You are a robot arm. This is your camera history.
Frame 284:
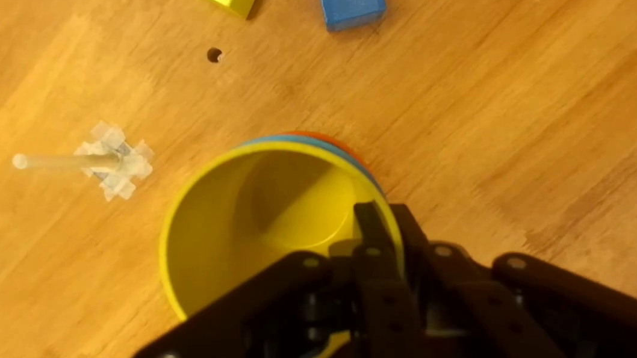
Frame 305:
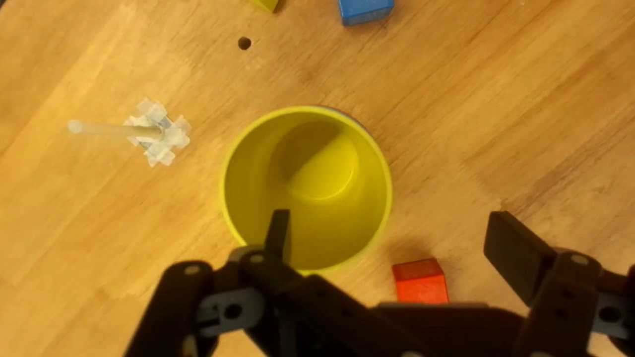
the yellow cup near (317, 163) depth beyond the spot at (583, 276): 7.1 inches
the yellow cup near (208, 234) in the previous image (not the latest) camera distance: 7.2 inches
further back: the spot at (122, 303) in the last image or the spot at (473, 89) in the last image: the spot at (122, 303) in the last image
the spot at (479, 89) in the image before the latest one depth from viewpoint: 10.9 inches
